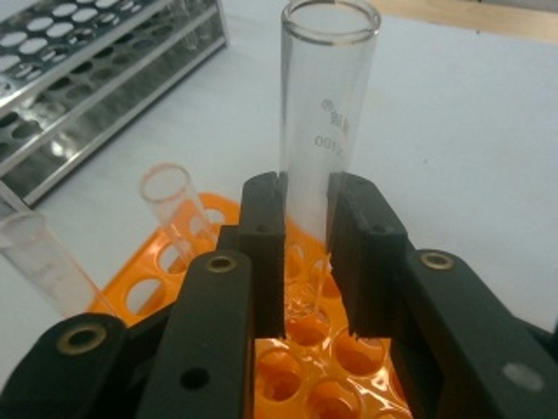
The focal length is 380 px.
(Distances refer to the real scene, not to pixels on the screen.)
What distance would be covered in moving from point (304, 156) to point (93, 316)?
0.050 metres

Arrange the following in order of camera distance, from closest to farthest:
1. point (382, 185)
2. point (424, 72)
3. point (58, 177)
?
point (382, 185)
point (58, 177)
point (424, 72)

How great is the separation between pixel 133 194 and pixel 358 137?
0.552 feet

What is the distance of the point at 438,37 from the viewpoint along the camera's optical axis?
0.354 meters

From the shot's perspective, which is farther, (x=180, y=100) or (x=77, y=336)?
(x=180, y=100)

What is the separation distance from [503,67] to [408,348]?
32.7cm

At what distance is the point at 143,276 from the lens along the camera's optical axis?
0.169m

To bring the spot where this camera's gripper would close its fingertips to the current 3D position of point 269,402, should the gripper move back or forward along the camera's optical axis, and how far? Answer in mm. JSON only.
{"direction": "forward", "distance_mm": 21}

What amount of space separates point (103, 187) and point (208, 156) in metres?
0.079

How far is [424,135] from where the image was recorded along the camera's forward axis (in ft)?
0.907

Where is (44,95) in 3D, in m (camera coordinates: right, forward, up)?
(-0.157, 0.251, 0.076)

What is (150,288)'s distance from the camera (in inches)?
7.00

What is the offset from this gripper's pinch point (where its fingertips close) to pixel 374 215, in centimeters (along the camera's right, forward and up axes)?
(1.2, -2.8, 0.7)

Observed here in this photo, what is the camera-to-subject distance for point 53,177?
0.880 ft

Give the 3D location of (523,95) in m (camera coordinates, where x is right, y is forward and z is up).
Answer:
(0.191, 0.294, 0.089)

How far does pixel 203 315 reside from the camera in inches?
2.39

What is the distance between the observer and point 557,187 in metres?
0.238

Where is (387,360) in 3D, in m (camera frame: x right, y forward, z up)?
(0.040, 0.139, -0.056)

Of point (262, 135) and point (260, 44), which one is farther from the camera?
point (260, 44)

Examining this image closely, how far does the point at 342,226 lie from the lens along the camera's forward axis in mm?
91

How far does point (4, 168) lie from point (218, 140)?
0.142 m

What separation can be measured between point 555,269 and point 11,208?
342 mm

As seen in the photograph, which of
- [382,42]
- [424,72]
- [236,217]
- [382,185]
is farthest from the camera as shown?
[382,42]

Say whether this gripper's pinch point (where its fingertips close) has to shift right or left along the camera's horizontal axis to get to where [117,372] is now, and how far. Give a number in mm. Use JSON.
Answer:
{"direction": "left", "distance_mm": 33}

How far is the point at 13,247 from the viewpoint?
0.331 feet

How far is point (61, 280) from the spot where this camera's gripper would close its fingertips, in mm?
78

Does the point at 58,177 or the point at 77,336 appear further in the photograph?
the point at 58,177
